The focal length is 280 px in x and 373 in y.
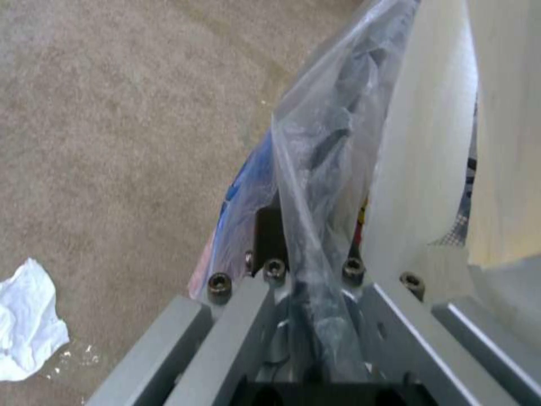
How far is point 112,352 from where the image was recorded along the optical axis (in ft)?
1.300

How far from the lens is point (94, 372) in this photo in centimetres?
38.1

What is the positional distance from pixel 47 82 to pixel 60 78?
21 millimetres

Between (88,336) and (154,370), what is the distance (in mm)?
417

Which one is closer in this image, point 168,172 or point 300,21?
point 168,172

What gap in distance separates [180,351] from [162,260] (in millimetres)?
423

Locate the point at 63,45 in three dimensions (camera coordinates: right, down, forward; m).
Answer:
(-0.407, -0.232, 0.534)

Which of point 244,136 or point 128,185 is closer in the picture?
point 128,185

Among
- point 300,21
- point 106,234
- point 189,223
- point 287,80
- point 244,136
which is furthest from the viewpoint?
point 300,21

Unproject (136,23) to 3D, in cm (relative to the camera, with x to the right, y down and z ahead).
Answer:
(-30.5, -30.7, 62.2)

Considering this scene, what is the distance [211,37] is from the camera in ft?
2.282

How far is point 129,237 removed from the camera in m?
0.458

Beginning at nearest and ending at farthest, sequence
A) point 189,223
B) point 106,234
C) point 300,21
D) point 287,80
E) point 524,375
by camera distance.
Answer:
point 524,375 → point 106,234 → point 189,223 → point 287,80 → point 300,21

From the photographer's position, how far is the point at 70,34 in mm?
548

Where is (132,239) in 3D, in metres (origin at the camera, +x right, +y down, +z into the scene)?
(-0.231, 0.046, 0.459)

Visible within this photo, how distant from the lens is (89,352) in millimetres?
386

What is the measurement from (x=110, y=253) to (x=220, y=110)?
0.320 meters

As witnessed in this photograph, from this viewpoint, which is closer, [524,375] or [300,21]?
[524,375]

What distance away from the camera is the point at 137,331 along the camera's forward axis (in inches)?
16.37

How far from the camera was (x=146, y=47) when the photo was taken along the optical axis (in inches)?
23.91

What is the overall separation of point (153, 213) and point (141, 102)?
18.9 cm

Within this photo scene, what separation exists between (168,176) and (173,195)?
0.032m

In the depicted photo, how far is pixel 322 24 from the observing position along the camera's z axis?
0.924 m
